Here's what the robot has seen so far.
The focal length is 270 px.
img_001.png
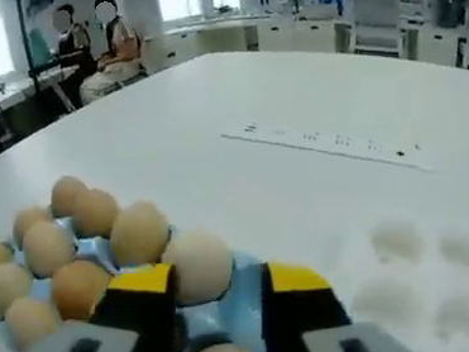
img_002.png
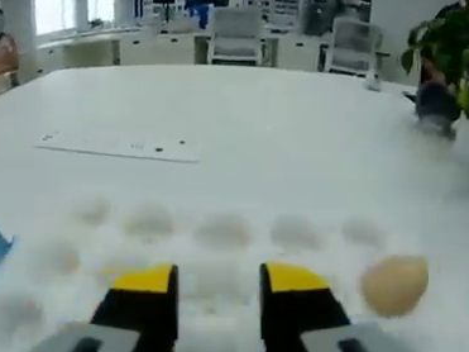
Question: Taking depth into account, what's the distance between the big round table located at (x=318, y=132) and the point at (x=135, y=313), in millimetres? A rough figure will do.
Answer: ~376 millimeters

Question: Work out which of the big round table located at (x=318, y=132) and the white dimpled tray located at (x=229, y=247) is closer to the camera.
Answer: the white dimpled tray

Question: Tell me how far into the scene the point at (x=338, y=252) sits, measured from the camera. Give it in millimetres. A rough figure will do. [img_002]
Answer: ~192 millimeters

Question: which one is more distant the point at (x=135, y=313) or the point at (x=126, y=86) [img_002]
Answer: the point at (x=126, y=86)

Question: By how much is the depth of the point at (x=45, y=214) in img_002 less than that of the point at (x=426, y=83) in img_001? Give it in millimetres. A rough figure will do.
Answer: 238 millimeters

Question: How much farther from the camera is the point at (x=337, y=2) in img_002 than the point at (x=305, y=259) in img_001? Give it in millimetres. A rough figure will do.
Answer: 4461 millimeters

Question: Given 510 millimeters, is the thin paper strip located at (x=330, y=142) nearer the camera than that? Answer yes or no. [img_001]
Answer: yes

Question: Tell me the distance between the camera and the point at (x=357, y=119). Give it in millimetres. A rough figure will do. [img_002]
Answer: ~446 millimeters

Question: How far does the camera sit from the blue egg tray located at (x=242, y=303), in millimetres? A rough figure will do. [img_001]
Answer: ~136 millimeters

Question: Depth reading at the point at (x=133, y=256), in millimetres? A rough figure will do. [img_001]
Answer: ~148 millimeters

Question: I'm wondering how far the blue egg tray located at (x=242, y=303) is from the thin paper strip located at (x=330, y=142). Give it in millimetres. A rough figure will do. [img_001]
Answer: ~229 millimeters

